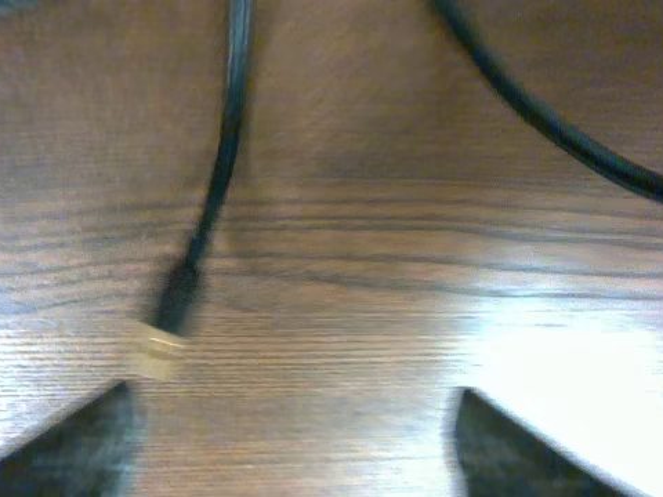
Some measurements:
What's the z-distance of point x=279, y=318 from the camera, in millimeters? Roughly 152 millimeters from the viewpoint.
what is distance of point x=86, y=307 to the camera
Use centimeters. Looks like 14.1 centimeters.
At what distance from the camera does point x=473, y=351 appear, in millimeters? Depth: 168 millimeters.
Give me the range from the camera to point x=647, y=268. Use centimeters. Maybe 17.0 centimeters.
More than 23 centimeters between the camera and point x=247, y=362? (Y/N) N
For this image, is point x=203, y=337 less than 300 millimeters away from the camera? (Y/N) Y
